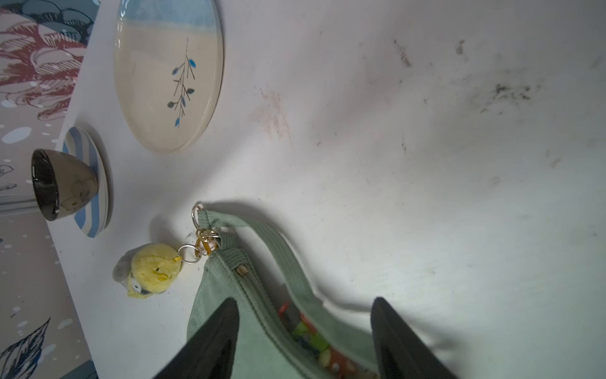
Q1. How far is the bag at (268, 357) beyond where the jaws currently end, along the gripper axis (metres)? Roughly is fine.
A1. 0.04 metres forward.

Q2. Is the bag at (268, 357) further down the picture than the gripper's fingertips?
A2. Yes.

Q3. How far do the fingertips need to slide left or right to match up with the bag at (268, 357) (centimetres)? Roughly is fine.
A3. Best guess: 3 centimetres left.

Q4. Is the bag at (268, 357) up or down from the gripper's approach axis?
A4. Move the gripper down.

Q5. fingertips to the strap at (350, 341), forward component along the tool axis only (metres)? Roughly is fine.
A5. Around 0.05 metres forward.

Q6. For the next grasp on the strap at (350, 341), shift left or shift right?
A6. That's right.

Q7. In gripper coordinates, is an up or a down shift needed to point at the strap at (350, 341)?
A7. Go down.

